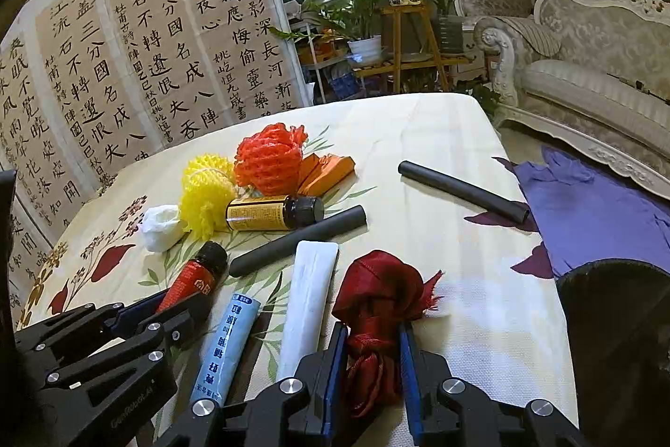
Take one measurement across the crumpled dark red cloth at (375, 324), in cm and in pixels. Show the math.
Actual size: about 5.7 cm
Opposite edges: (349, 392), (400, 260)
Size in the image = sqrt((400 - 349)^2 + (392 - 260)^2) = 142 px
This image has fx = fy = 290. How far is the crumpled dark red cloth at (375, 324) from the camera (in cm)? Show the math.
Distance from the camera = focal length * actual size / size in the image = 290 * 5.7 / 142 = 11.6 cm
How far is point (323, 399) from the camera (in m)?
0.076
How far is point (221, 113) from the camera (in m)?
0.906
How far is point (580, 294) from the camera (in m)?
0.214
